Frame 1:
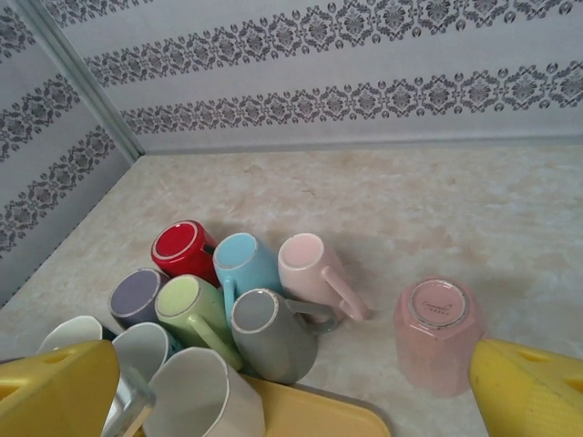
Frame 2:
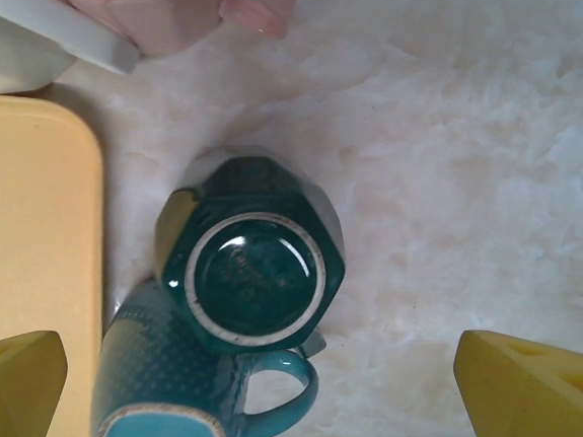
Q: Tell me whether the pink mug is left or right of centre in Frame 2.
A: Left.
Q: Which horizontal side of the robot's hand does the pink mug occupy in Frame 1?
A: Right.
